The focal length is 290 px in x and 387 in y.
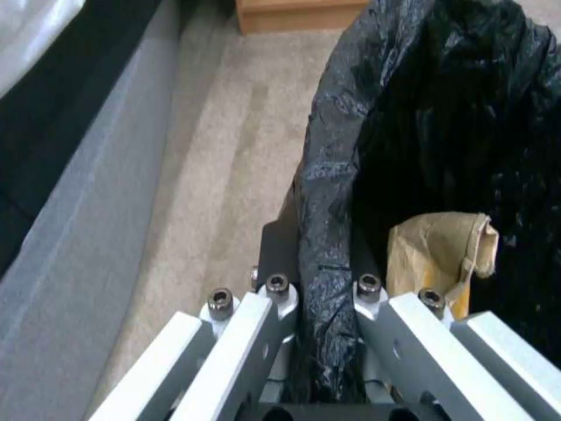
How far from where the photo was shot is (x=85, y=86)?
1.403 ft

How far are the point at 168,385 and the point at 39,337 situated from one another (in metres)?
0.391

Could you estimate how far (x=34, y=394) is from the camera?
13.59 inches

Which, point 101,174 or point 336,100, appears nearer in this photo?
point 336,100

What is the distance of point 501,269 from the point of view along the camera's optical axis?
0.661ft

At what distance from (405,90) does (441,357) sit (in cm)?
11.8

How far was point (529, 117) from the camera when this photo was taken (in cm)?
16.4

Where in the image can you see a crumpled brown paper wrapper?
(438, 258)

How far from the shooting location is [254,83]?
76.7 centimetres

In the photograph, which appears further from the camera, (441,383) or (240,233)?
(240,233)

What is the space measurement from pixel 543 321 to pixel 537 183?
0.237 feet

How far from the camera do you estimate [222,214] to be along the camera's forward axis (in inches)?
22.62

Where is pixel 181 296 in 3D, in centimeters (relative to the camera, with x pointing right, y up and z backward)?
(-17.7, -10.9, -50.3)

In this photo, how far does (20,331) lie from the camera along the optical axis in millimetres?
323

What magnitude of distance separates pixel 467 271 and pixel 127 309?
511 mm

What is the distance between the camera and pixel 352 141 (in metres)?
0.113

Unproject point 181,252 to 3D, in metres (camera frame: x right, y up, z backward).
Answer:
(-0.192, -0.057, -0.544)

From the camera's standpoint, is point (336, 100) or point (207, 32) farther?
point (207, 32)
